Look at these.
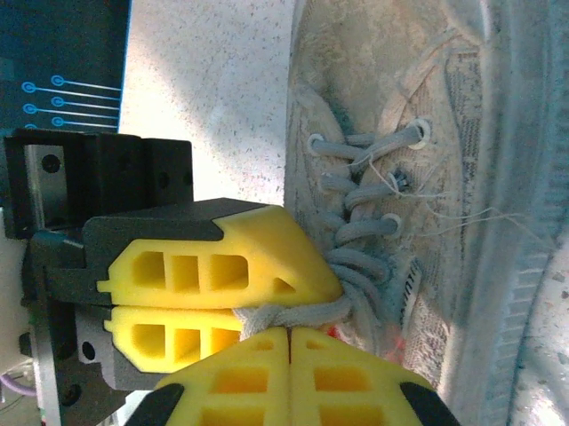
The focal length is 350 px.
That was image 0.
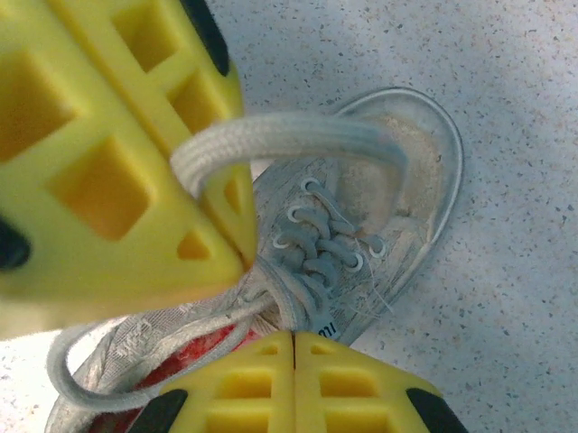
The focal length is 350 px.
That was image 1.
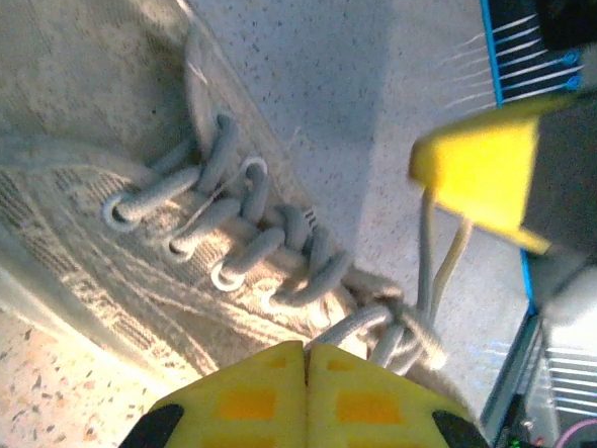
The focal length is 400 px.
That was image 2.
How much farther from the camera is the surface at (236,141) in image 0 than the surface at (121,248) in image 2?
18.9 cm

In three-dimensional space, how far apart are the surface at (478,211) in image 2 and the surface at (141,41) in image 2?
11.5 cm

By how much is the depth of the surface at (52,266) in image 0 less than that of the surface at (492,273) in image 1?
11.0 cm

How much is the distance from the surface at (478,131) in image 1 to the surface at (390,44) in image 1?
8.7 cm

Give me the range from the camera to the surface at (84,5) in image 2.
8.7 cm

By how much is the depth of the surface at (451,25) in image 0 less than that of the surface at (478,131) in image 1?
14.6 cm

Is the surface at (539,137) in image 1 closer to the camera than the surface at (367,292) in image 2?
nope

